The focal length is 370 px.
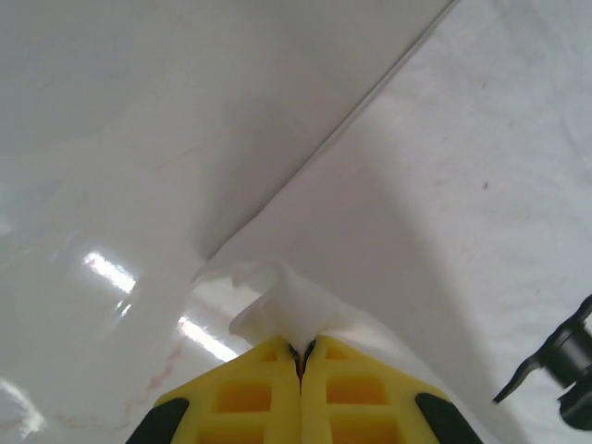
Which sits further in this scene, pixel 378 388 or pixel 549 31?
pixel 549 31

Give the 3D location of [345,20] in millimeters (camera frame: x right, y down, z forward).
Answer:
(24, -97, 175)

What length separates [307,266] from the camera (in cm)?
20.5

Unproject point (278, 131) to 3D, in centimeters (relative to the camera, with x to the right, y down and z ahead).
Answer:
(-0.9, -4.6, 18.5)

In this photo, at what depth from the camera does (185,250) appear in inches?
7.67

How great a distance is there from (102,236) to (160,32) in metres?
0.105

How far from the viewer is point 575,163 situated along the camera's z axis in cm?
20.8

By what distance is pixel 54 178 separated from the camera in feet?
0.586

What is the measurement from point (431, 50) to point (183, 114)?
128 millimetres

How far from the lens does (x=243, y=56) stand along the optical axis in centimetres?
17.4

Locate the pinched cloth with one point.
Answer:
(277, 310)

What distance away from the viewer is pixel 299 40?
0.574 ft

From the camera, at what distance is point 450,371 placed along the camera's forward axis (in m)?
0.235

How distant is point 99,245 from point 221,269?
6.4cm

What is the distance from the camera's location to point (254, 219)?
195 millimetres

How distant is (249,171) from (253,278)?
59mm

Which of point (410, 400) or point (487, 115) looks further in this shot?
point (487, 115)
